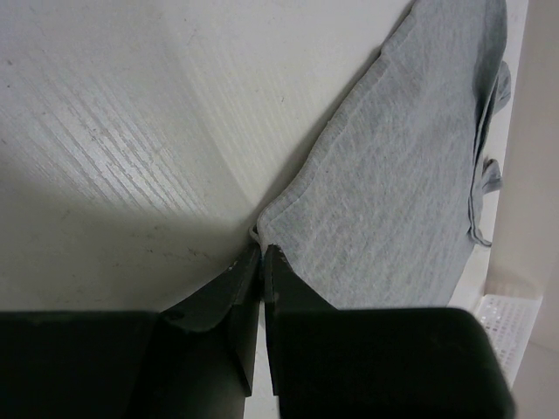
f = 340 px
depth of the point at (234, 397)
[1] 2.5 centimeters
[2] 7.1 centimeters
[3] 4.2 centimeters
[2] 7.1 centimeters
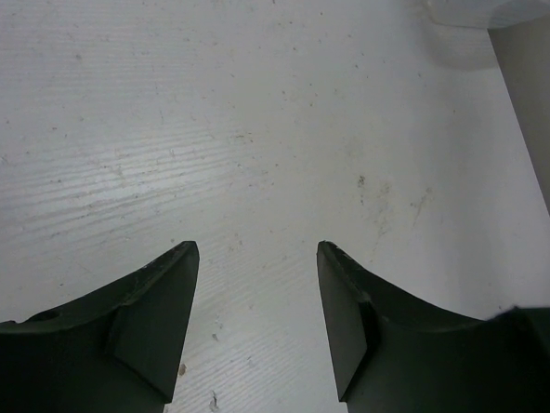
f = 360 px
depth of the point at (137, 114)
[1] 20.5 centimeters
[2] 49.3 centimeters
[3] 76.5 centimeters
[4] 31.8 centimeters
[1] 20.5 centimeters
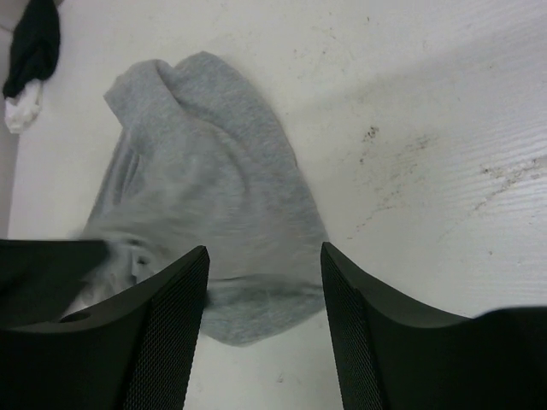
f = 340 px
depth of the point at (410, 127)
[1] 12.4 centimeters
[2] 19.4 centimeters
[2] 19.4 centimeters
